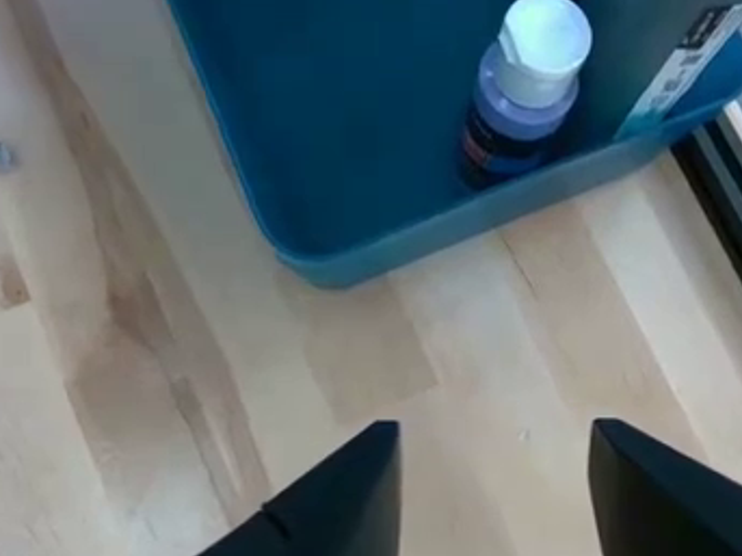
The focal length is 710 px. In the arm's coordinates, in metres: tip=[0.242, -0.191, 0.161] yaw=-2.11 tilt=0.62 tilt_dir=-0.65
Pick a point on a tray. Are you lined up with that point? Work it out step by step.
Tray: at (340, 40)
Going straight down, the gripper lands at: (434, 493)
Gap right in the picture ≈ -0.044 m
Gap up in the picture ≈ 0.194 m
Picture right, in the arm's axes = (cos(yaw), sin(yaw)) = (cos(-2.11), sin(-2.11)) = (-0.513, -0.858)
Picture up, in the arm's axes = (-sin(yaw), cos(yaw)) = (0.858, -0.513)
Move = gap right × picture right + gap up × picture up = -0.044 × (-0.513, -0.858) + 0.194 × (0.858, -0.513) = (0.189, -0.062) m
New position = tip + move = (0.242, -0.191) + (0.189, -0.062) = (0.431, -0.253) m
Distance to move = √(0.189² + (-0.062)²) = 0.199 m
Lined up (within 0.02 m)? 0.199 ≥ 0.02, so no
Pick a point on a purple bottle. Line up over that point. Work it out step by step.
Purple bottle: at (531, 61)
Going straight down, the gripper lands at: (434, 493)
Gap right in the picture ≈ 0.020 m
Gap up in the picture ≈ 0.119 m
Picture right, in the arm's axes = (cos(yaw), sin(yaw)) = (cos(-2.11), sin(-2.11)) = (-0.513, -0.858)
Picture up, in the arm's axes = (-sin(yaw), cos(yaw)) = (0.858, -0.513)
Move = gap right × picture right + gap up × picture up = 0.020 × (-0.513, -0.858) + 0.119 × (0.858, -0.513) = (0.092, -0.078) m
New position = tip + move = (0.242, -0.191) + (0.092, -0.078) = (0.334, -0.269) m
Distance to move = √(0.092² + (-0.078)²) = 0.121 m
Lined up before the move (within 0.02 m)? 0.121 ≥ 0.02, so no
